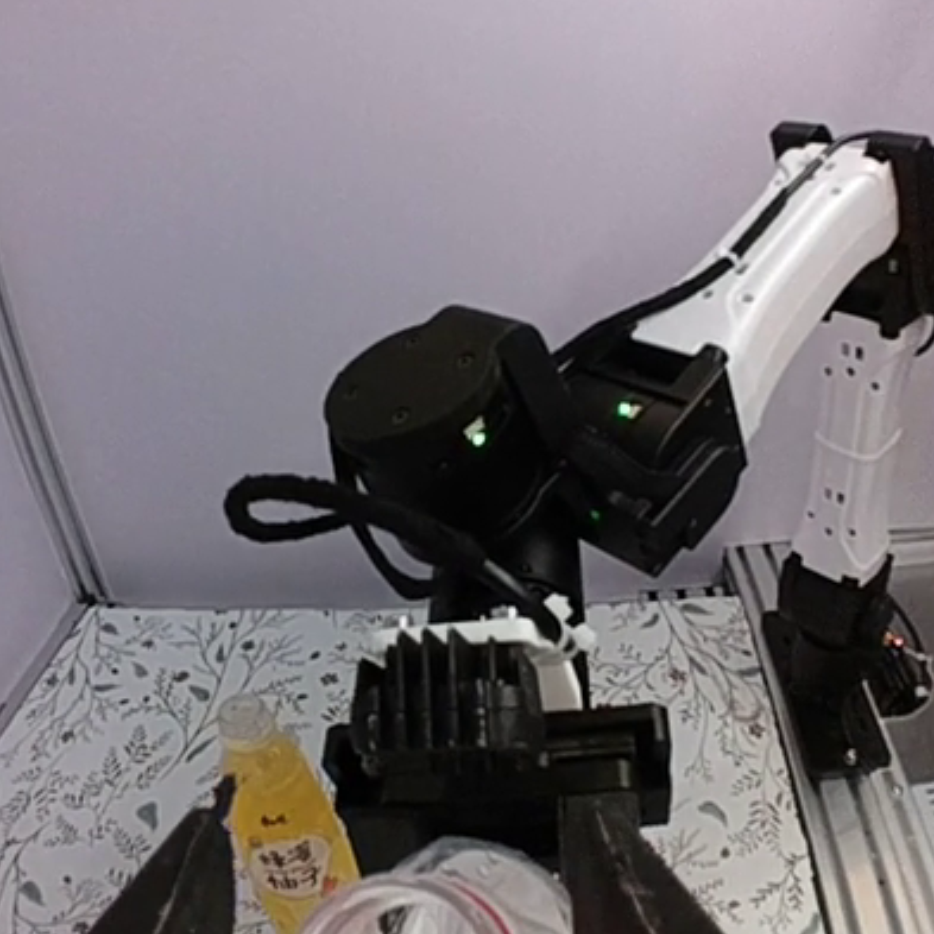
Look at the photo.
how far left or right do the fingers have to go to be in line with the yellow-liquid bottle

Left by 60 mm

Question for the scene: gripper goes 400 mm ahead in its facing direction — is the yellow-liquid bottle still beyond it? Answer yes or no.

No

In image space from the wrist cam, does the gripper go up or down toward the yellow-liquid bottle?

Down

